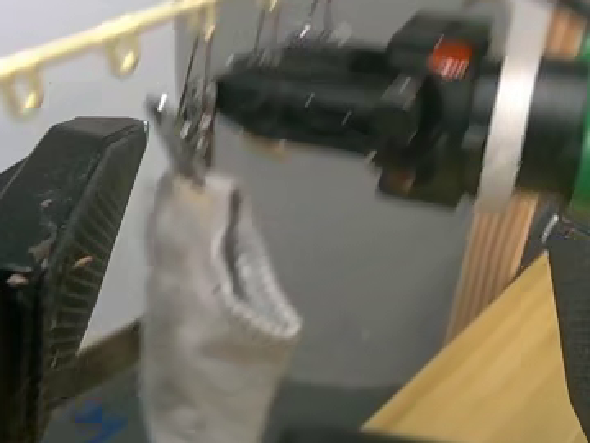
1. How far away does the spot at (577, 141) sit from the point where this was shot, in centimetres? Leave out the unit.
20.0
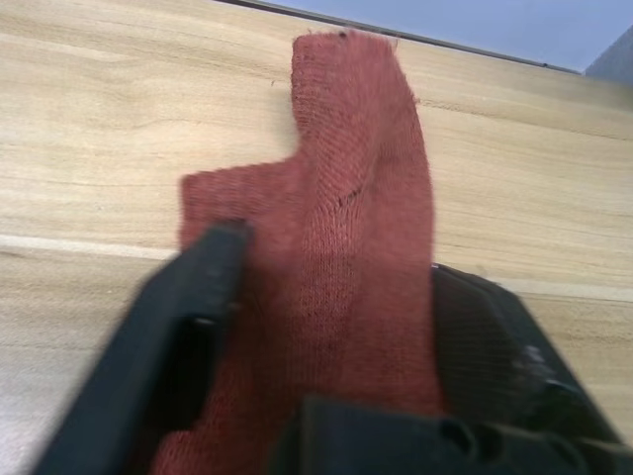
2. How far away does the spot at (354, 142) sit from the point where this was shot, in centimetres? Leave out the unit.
9.7
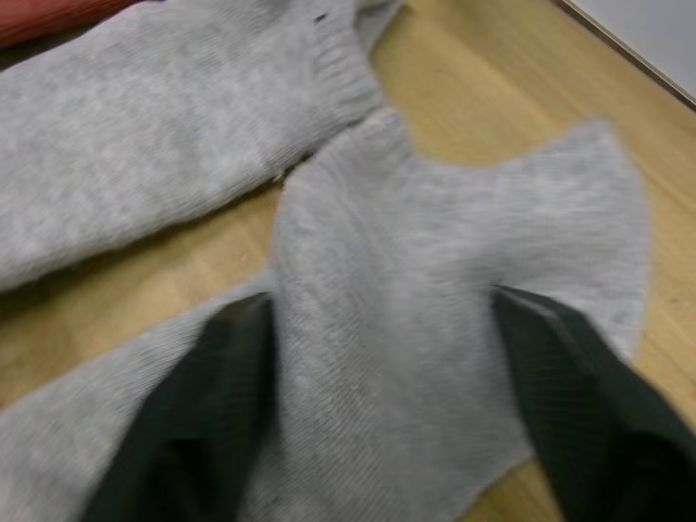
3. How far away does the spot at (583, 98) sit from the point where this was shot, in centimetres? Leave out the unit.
15.2
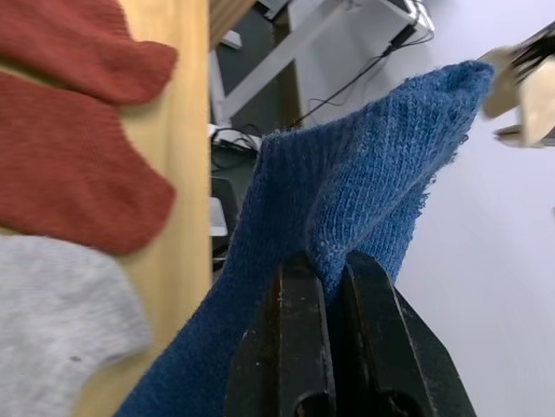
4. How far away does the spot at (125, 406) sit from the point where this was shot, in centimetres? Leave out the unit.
10.7
